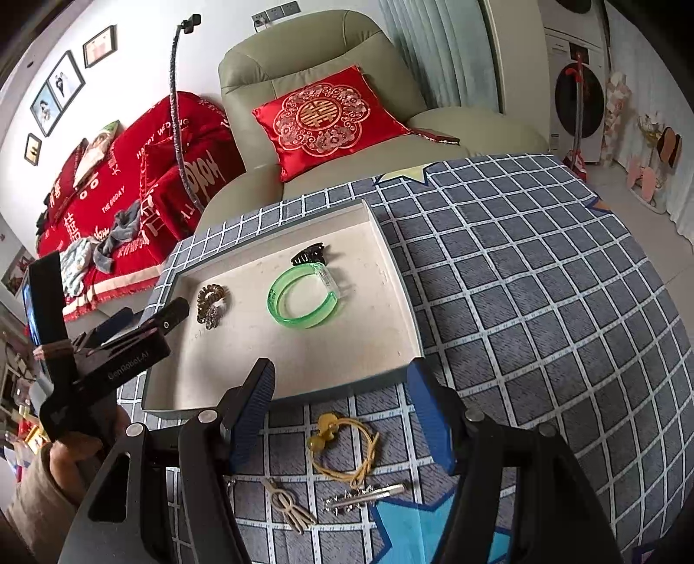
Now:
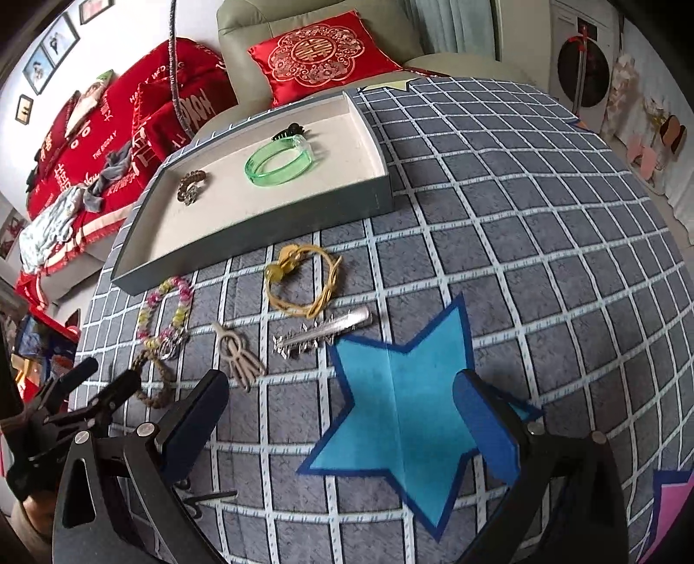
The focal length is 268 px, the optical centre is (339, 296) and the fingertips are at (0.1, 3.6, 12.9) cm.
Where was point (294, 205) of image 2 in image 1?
[332, 388]
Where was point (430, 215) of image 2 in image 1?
[460, 379]
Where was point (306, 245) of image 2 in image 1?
[344, 415]
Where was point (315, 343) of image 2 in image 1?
[359, 505]
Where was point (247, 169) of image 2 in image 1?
[269, 304]
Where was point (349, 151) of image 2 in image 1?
[375, 289]
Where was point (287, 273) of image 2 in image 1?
[328, 441]
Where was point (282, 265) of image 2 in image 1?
[323, 436]
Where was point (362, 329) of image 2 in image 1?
[397, 495]
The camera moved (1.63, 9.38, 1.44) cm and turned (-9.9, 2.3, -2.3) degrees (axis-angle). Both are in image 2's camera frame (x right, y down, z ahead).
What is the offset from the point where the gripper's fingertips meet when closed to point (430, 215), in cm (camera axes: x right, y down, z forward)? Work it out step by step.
Match in image 1: (460, 379)
Lens distortion: too large to triangulate
Depth: about 18.2 cm
Right of the camera: about 6.7 cm
Down from the camera: about -5.9 cm
Offset = (right, down, depth) - fingertips = (6.7, -5.9, 18.2) - (0.1, 3.6, 12.9) = (6.6, -9.5, 5.3) cm
Is that point where the fingertips would close? no
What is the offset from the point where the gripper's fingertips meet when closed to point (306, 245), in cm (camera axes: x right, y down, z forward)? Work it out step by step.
Match in image 1: (344, 415)
Lens distortion: too large to triangulate
Depth: about 18.3 cm
Right of the camera = (x - centre x) * depth / focal length = (306 - 339) * 18.3 / 268 = -2.3 cm
Down from the camera = (y - centre y) * depth / focal length = (245 - 296) * 18.3 / 268 = -3.5 cm
Offset = (right, down, depth) - fingertips = (-2.3, -3.5, 18.3) - (0.1, 3.6, 12.9) = (-2.4, -7.1, 5.4) cm
Is that point where the fingertips would close? no
